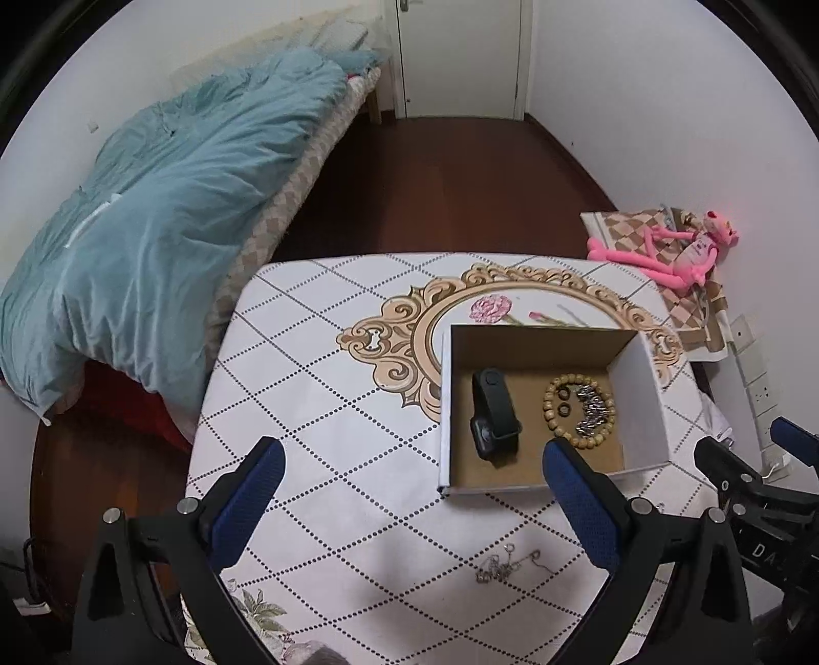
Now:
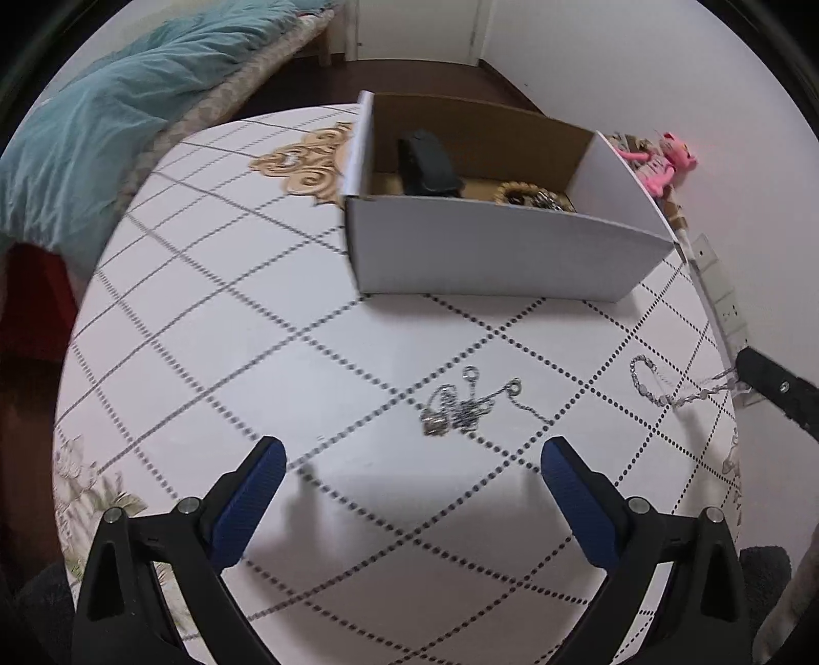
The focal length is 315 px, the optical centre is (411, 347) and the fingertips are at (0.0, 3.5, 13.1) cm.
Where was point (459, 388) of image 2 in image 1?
[501, 556]
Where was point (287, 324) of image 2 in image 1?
[392, 513]
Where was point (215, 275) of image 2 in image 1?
[328, 464]
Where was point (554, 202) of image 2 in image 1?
[594, 390]
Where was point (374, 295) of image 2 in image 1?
[451, 495]
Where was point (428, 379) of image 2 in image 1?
[483, 551]
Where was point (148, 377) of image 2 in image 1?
[284, 533]
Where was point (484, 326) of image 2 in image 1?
[523, 515]
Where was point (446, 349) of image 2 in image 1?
[496, 532]
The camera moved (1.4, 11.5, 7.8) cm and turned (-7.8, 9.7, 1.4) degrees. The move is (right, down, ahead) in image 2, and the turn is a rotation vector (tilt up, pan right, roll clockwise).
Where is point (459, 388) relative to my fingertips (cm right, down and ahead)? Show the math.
Match in image 1: (501, 556)
Lens distortion: too large to triangulate
Depth by eye ≈ 15.5 cm
Right of the camera = (x - centre x) * depth / focal length = (459 - 411) * 15.5 / 315 = 2.4 cm
Down from the camera = (y - centre y) * depth / focal length = (388 - 347) * 15.5 / 315 = 2.0 cm
Offset = (right, down, depth) - fingertips = (2.4, 2.0, 15.5) - (0.0, 3.5, 13.1) = (2.4, -1.5, 2.4) cm
Would closing now pinch that exact spot? no
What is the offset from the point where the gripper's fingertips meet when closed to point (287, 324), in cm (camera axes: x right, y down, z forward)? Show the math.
Match in image 1: (392, 513)
Lens distortion: too large to triangulate
Depth by eye ≈ 16.1 cm
Right of the camera ≈ -6.7 cm
Down from the camera ≈ -1.2 cm
Offset = (right, down, depth) - fingertips = (-6.7, -1.2, 16.1) - (0.0, 3.5, 13.1) = (-6.7, -4.7, 3.0) cm
Would closing now pinch that exact spot? no
